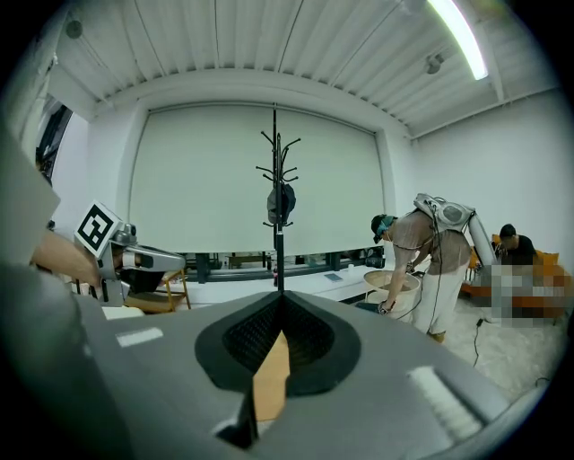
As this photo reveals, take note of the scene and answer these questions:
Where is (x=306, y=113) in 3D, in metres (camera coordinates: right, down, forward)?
(0.319, -1.507, 1.566)

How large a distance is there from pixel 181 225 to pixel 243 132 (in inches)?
49.27

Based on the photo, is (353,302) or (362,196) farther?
(362,196)

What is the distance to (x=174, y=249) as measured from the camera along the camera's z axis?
3.968ft

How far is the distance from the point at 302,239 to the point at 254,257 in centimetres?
128.1

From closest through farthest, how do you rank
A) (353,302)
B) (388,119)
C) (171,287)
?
(171,287)
(353,302)
(388,119)

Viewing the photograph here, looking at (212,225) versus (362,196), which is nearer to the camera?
(212,225)

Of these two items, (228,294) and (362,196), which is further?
(362,196)

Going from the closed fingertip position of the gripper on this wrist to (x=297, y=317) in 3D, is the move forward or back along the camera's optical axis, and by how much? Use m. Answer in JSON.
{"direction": "back", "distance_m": 0.020}

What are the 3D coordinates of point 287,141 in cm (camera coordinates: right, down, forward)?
(5.3, -99.0, 150.8)

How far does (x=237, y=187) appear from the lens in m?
1.378

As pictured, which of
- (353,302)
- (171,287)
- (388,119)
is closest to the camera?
(171,287)

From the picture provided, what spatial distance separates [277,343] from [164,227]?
4.918 feet

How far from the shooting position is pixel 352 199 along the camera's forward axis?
171.1cm

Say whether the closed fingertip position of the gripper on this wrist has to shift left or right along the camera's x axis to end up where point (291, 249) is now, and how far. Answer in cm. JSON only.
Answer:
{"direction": "right", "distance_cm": 9.5}

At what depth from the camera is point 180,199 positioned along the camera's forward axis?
123.1cm

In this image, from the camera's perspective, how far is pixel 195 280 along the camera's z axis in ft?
4.420

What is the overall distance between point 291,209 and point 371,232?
59.84 inches

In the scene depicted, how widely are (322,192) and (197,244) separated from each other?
1.526m

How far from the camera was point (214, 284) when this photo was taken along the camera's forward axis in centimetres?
134.1

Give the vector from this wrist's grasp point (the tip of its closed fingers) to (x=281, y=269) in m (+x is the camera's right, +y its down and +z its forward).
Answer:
(-0.008, 0.287, 0.851)

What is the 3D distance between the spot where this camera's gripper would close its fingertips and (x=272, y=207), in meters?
0.928

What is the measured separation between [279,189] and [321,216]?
817mm

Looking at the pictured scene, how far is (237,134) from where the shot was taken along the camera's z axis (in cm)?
136.9

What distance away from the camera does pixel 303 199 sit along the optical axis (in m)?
1.538

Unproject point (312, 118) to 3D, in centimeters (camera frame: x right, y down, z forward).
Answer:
(40.9, -145.9, 159.7)

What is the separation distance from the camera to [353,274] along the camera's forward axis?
160.2 cm
